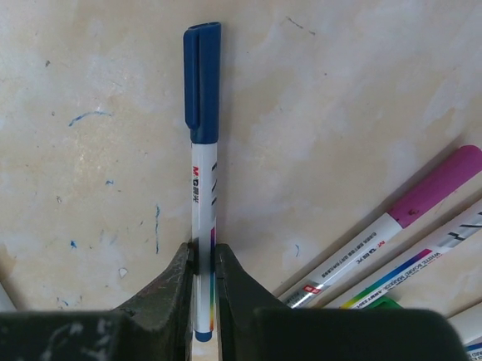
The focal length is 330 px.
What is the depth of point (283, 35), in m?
0.119
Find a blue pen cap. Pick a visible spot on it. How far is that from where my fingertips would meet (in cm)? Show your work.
Where the fingertips would meet: pixel (207, 246), depth ≈ 14.9 cm
Blue pen cap: pixel (202, 39), depth ≈ 11.0 cm
Ahead = object depth − fingertip depth = 11.0 − 14.9 = -3.9 cm
Right of the fingertips ≈ -0.1 cm
Down from the fingertips ≈ -7.5 cm
Total distance = √(ahead² + right² + down²) = √((-3.9)² + (-0.1)² + (-7.5)²) = 8.5 cm
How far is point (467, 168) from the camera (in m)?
0.132
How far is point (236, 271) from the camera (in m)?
0.104
